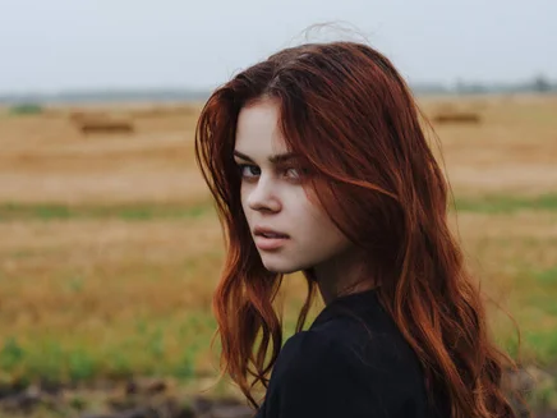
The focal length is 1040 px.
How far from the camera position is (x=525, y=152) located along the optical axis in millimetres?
26725

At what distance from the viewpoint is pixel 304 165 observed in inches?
65.9

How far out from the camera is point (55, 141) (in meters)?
28.4

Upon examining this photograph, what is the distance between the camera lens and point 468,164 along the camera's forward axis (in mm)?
24872

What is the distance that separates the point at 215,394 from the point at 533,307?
3.40m

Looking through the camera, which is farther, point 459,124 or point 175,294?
point 459,124

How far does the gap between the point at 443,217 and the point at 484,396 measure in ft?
1.08

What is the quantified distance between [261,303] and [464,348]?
1.35ft

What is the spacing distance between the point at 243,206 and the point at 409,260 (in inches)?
13.1

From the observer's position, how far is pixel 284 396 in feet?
5.08

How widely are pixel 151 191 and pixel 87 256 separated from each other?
27.0ft

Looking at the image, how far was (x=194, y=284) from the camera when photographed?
9.53 metres

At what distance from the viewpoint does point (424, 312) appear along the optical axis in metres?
1.71

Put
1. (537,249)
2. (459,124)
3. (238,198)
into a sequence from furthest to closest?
(459,124) → (537,249) → (238,198)

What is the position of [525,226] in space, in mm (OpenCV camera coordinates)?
(3254, 236, 13595)

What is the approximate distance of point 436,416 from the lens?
1.70 m

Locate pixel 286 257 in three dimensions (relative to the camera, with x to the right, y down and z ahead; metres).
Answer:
(0.01, 0.08, 1.73)

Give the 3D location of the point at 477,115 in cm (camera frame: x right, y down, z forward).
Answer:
(612, -287, 3184)

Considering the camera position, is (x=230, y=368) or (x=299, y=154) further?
(x=230, y=368)

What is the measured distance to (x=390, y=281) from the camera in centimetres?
174

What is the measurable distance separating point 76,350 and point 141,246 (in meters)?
5.16

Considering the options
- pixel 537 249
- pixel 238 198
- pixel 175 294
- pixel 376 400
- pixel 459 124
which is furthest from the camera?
pixel 459 124

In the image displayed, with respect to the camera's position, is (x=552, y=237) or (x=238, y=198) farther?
(x=552, y=237)
